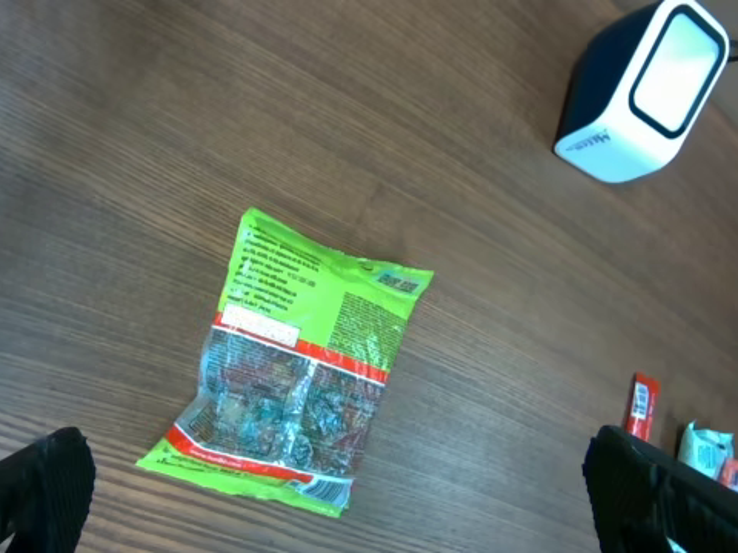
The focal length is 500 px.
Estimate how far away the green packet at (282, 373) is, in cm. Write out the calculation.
Actual size: about 15.8 cm
Edge pixels: (239, 493), (329, 249)
Apparent size = sqrt((329 - 239)^2 + (493 - 249)^2) = 260 px
Distance = focal length * actual size / apparent size = 500 * 15.8 / 260 = 30.4 cm
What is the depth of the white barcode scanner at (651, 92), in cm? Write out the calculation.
Actual size: about 10.0 cm
Edge pixels: (583, 55), (694, 116)
Apparent size = sqrt((694 - 583)^2 + (116 - 55)^2) = 127 px
Distance = focal length * actual size / apparent size = 500 * 10.0 / 127 = 39.4 cm
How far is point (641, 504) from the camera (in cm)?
7.9
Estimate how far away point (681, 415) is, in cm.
50.8
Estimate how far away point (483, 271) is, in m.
0.398
